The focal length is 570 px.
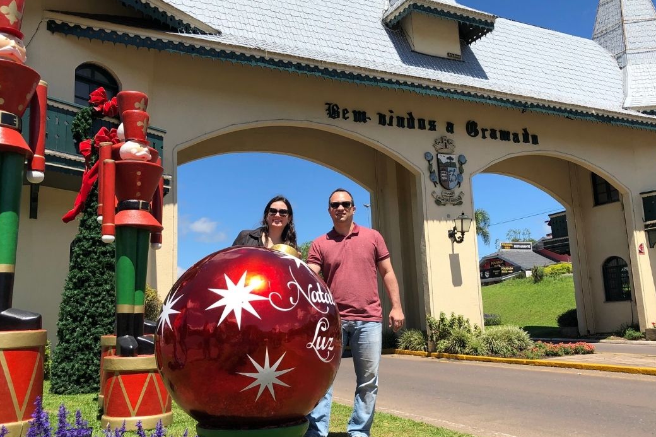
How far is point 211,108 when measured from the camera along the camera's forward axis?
1425cm

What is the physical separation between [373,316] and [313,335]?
1.15 m

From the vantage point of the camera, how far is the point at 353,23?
1822 cm

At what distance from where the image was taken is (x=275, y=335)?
3614mm

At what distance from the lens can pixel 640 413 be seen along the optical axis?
6914 mm

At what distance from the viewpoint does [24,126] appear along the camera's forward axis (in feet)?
34.7

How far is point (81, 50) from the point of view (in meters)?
12.2

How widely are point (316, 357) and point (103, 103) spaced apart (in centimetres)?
527

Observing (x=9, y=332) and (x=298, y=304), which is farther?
(x=9, y=332)

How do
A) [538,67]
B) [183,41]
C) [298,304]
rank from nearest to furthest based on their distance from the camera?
1. [298,304]
2. [183,41]
3. [538,67]

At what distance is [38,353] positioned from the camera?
4883 millimetres

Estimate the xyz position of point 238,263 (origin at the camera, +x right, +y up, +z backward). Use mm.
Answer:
(-609, -308, -3826)

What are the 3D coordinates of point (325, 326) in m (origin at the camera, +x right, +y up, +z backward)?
(-0.02, -0.75, -3.91)

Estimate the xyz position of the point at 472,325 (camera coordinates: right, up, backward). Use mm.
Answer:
(4282, -3187, -16811)

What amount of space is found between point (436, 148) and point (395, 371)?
781cm

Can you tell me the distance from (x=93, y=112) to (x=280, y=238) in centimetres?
427

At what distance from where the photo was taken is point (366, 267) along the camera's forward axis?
196 inches

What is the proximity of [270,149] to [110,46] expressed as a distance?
6.25 meters

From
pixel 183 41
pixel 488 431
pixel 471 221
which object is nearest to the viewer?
pixel 488 431

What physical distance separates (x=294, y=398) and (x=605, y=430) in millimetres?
3996

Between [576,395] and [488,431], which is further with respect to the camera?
[576,395]

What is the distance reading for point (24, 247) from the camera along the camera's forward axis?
38.7 feet

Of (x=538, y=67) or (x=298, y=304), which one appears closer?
(x=298, y=304)
